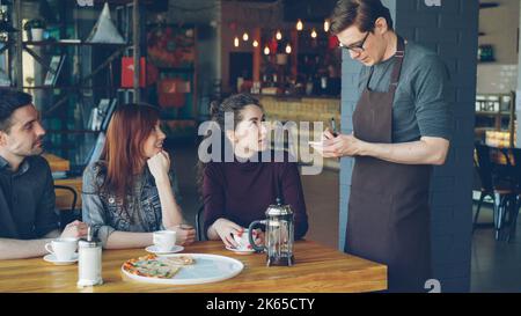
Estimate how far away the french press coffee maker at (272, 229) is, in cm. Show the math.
Edge pixels: (277, 197), (277, 265)
Real size ≈ 23.2 cm
Apparent size = 265 − 197 = 68 px
Focal length ≈ 770 px
Depth = focal length × real size / apparent size = 770 × 23.2 / 68 = 262.7 cm
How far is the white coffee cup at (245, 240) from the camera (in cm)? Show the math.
Edge pixels: (244, 229), (244, 251)
Real size ≈ 8.2 cm
Apparent size = 251 − 229 = 22 px
Depth = focal length × real size / apparent size = 770 × 8.2 / 22 = 287.0 cm
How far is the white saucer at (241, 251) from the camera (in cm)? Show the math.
Edge pixels: (225, 248), (254, 251)
Real size ≈ 10.7 cm
Apparent size = √((254 − 225)² + (251 − 248)²) = 29 px
Depth = focal length × real size / apparent size = 770 × 10.7 / 29 = 284.1 cm
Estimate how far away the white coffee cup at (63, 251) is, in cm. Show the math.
Edge pixels: (45, 248), (77, 248)
Real size ≈ 10.9 cm
Apparent size = 77 − 45 = 32 px
Depth = focal length × real size / apparent size = 770 × 10.9 / 32 = 262.3 cm
